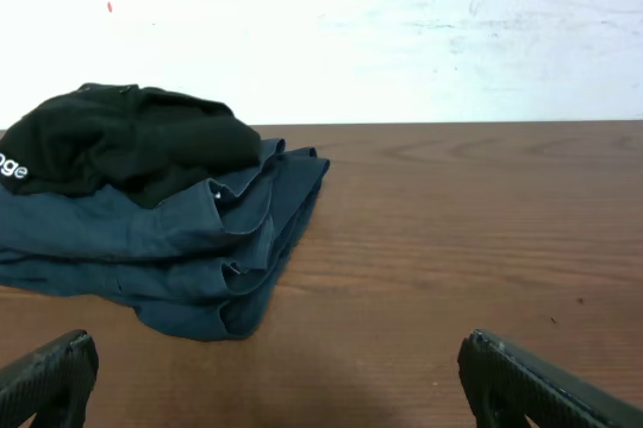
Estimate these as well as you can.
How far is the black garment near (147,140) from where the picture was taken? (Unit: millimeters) 300 mm
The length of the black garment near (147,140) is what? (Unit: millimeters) 197 mm
